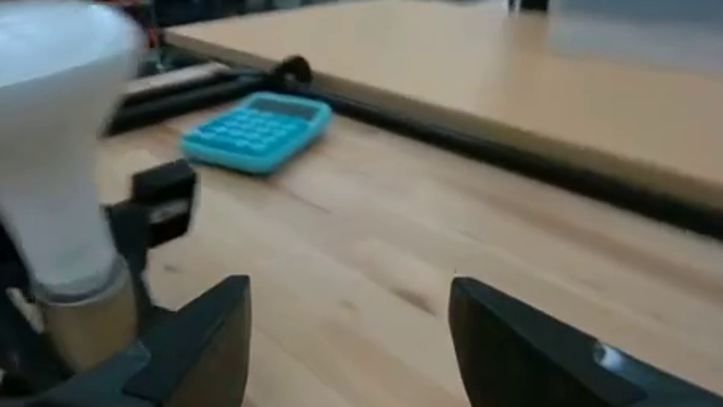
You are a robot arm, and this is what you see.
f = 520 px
**Please identify which of the spot at (165, 371) and the spot at (358, 375) is nearest the camera. Answer in a sentence.**
That's the spot at (165, 371).

**closer to camera: the spot at (425, 110) or the spot at (149, 7)? Answer in a sentence.**
The closer one is the spot at (425, 110).

**am i right that the spot at (152, 185) is further from camera than the spot at (414, 109)
Write 1 for yes and 0 for no.**
0

